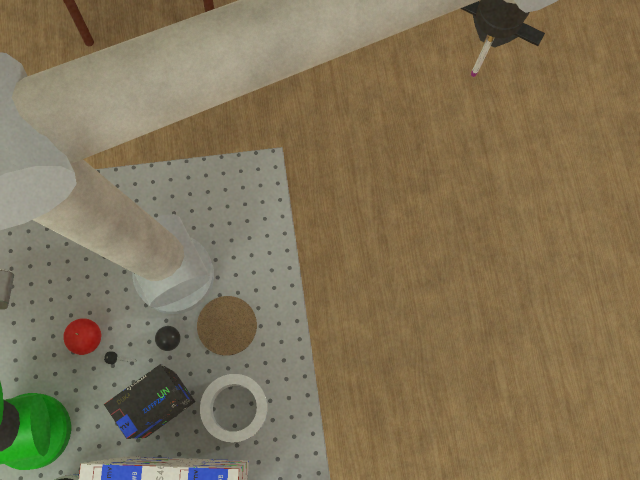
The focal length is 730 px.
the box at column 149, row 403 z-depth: 1.1 metres
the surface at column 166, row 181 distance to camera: 1.3 metres
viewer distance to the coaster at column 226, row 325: 1.3 metres
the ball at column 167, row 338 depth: 1.2 metres
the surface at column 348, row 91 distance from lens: 2.2 metres
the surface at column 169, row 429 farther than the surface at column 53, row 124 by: 0.6 metres
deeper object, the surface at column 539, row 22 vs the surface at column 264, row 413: The surface at column 539, row 22
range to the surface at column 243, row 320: 1.3 metres
